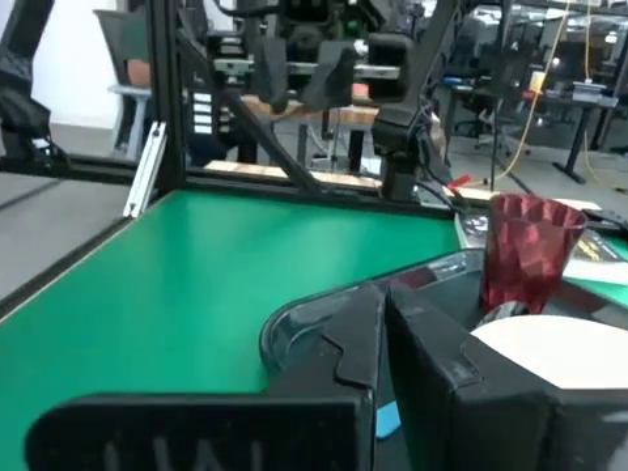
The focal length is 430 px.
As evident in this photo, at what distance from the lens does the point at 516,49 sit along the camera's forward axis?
2.915 meters

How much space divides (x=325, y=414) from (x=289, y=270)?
1.457 feet

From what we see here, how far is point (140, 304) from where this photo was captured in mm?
411

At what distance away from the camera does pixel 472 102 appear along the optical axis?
331.8 centimetres

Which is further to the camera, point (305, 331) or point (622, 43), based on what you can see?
point (622, 43)

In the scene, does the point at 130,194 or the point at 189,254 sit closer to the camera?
the point at 189,254

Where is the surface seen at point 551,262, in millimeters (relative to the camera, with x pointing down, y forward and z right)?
(24, 362, 211)

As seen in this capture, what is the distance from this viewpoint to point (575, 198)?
2.911 m

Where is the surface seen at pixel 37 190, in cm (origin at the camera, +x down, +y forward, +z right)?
(-27.6, 274.3, -168.2)

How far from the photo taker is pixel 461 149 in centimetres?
364.6

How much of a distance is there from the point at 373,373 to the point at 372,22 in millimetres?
376

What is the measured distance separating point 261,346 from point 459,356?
0.963 ft

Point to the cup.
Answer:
(530, 249)

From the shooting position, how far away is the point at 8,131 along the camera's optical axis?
0.665 metres

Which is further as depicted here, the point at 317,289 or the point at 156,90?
the point at 156,90

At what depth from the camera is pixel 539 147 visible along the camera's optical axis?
12.015ft

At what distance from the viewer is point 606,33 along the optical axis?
3544mm

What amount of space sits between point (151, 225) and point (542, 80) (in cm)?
327.3
